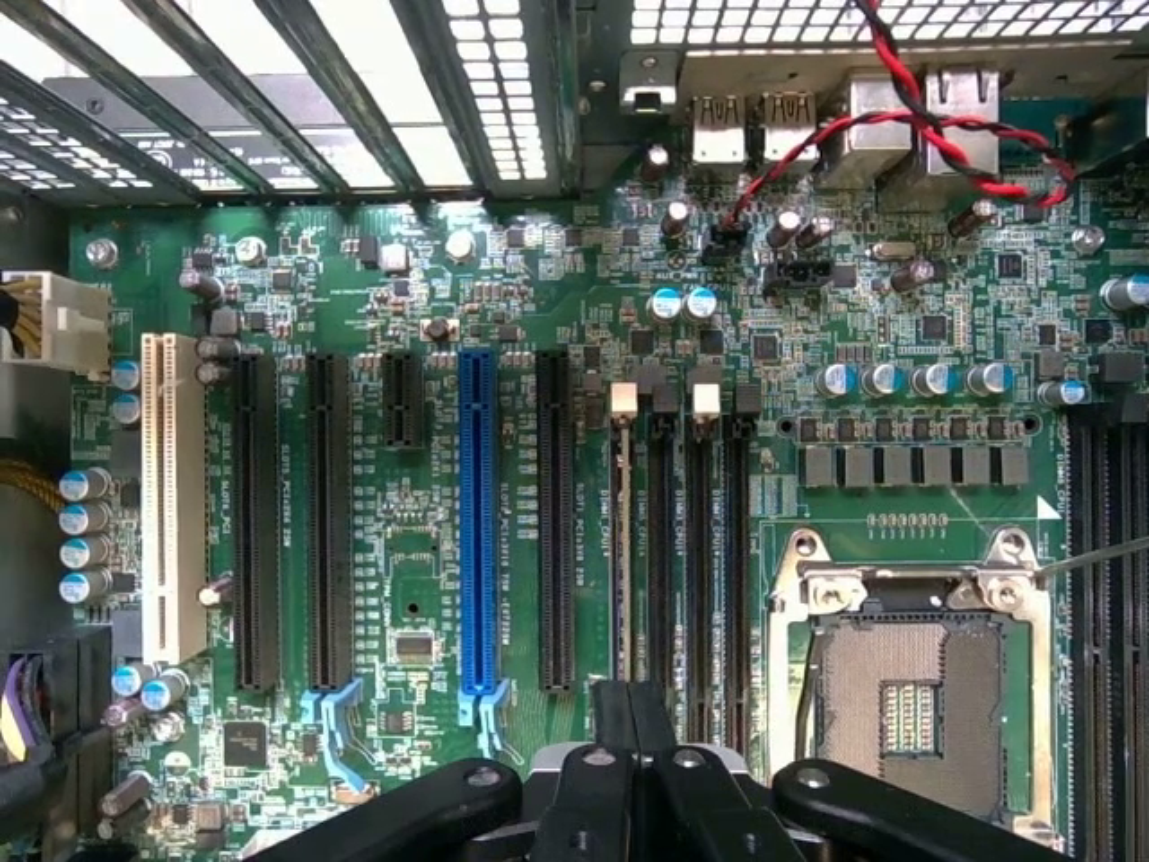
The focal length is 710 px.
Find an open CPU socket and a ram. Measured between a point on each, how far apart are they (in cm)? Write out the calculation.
Open CPU socket: pixel (916, 683), depth ≈ 19.1 cm
Ram: pixel (620, 541), depth ≈ 19.2 cm
Difference across the image ≈ 8.9 cm
Depth difference = 19.2 - 19.1 = 0.1 cm
Distance = √(difference across the image² + depth difference²) = √(8.9² + 0.1²) = 8.9 cm
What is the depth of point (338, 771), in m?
0.179
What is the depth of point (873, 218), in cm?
19.2
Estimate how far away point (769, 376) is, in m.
0.193
